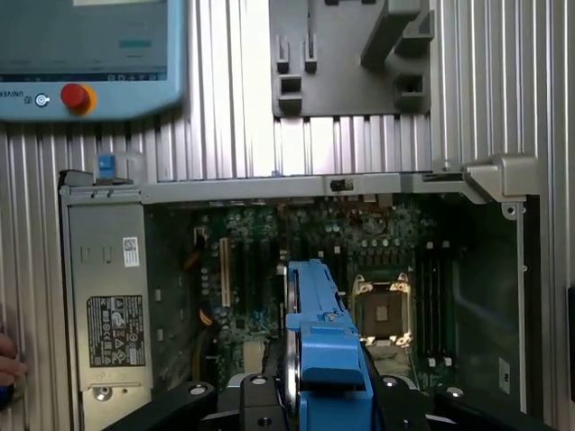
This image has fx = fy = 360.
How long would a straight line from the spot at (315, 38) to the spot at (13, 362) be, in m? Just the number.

0.576

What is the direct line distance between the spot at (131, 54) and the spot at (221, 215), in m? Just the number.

0.226

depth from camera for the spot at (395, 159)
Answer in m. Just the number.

0.469

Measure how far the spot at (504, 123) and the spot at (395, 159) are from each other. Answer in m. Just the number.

0.151

